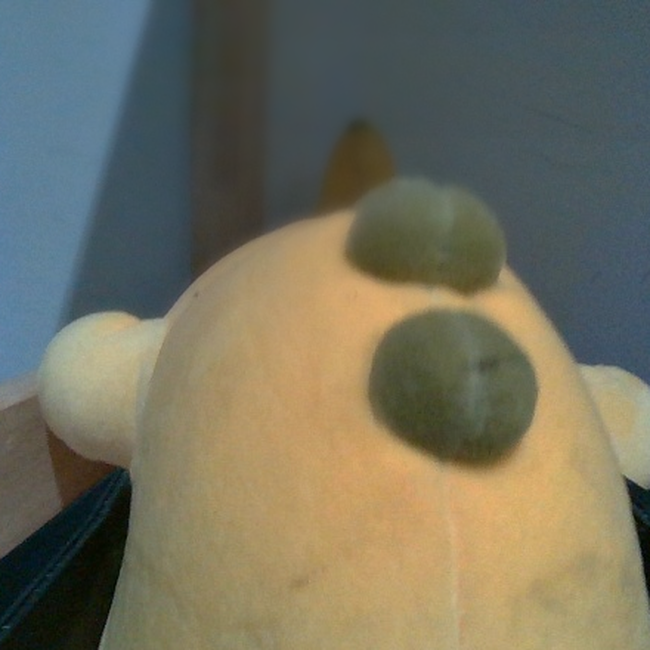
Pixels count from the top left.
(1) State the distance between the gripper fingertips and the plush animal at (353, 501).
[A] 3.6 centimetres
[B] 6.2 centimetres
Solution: [A]
